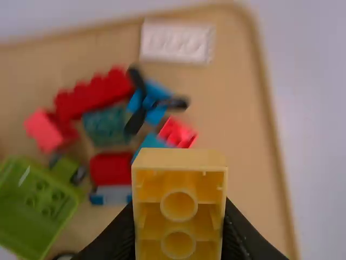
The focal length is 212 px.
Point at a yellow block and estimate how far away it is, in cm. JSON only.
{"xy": [181, 158], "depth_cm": 8.3}
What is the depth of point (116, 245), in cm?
5.7
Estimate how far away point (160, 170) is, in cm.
7.4
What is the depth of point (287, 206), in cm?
21.7
